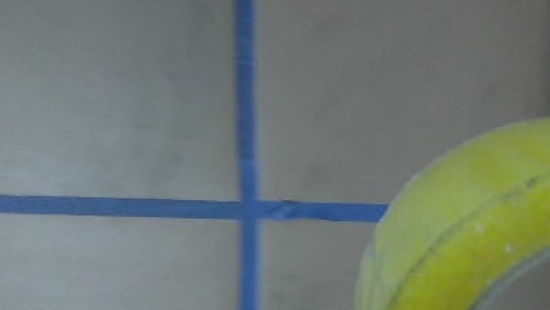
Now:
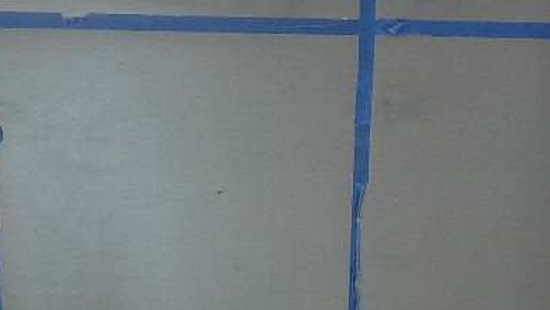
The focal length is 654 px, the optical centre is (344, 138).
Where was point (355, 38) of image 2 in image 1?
[235, 223]
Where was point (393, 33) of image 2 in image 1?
[281, 217]
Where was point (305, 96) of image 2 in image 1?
[177, 288]
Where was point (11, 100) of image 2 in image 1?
out of view
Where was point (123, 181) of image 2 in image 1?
out of view
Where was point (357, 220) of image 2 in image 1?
out of view
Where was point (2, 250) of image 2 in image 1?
out of view
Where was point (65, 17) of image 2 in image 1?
out of view
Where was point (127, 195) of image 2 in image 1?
out of view
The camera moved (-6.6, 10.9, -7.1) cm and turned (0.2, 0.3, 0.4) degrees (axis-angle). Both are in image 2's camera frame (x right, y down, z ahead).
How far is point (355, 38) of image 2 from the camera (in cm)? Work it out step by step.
Same point in image 1: (235, 223)
Lens distortion: small
With the camera's turn undone = (235, 223) rotated by (-0.2, -0.3, -0.4) degrees = (232, 226)
Parallax in y = 226 − 38 = 188 px
Pixels from centre = 226 − 138 = 88 px
Depth = (focal length × move down − pixels from centre × move ahead) / parallax = (654 × 10.9 − 88 × (-7.1)) / 188 = (7128.6 − (-624.8)) / 188 = 7753.4 / 188 = 41.2 cm
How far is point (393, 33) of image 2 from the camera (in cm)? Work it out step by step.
Same point in image 1: (281, 217)
Lens distortion: small
With the camera's turn undone = (281, 217) rotated by (-0.2, -0.3, -0.4) degrees = (278, 220)
Parallax in y = 220 − 33 = 187 px
Pixels from centre = 220 − 138 = 82 px
Depth = (focal length × move down − pixels from centre × move ahead) / parallax = (654 × 10.9 − 82 × (-7.1)) / 187 = (7128.6 − (-582.2)) / 187 = 7710.8 / 187 = 41.2 cm
